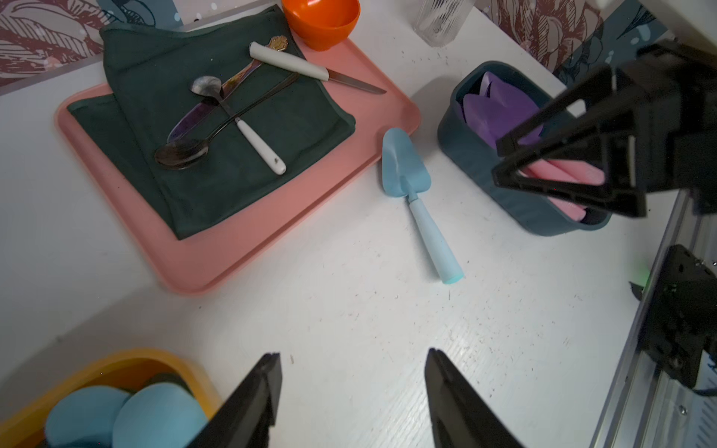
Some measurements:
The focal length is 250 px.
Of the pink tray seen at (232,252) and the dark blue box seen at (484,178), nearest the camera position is the pink tray.
